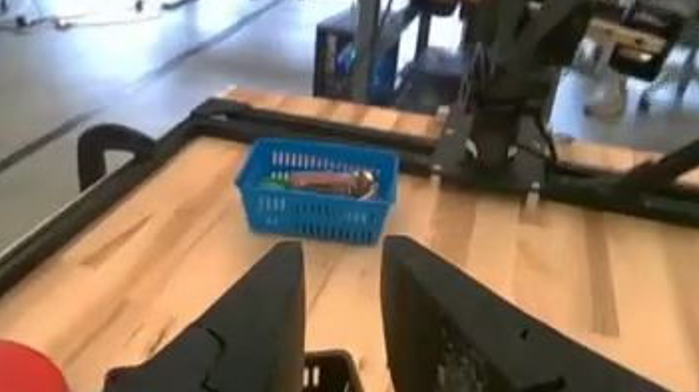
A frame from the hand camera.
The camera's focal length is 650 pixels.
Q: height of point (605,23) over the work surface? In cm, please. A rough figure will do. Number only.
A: 25
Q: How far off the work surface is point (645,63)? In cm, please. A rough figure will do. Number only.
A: 23
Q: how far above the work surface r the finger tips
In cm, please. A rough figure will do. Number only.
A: 30
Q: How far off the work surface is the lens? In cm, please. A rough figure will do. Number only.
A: 36
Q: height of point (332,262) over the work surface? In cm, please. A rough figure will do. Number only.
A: 0
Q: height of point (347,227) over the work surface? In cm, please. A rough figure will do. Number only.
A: 2
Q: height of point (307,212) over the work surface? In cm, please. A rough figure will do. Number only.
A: 3
